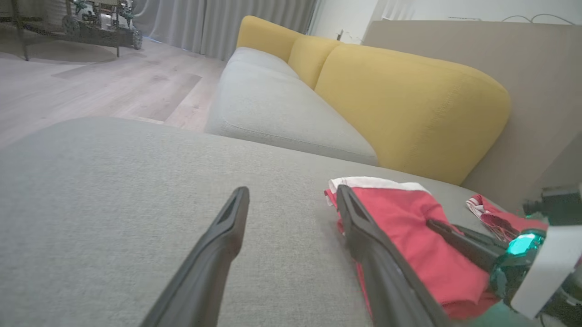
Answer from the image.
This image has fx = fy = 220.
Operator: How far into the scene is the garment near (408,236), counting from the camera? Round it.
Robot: 10 inches.
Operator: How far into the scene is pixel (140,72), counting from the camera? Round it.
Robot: 68 inches.
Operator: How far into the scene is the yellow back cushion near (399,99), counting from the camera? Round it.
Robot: 31 inches.
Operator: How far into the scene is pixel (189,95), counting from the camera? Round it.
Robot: 65 inches.
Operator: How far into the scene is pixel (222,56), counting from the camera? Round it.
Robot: 130 inches.
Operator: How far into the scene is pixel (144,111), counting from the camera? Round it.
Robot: 47 inches.
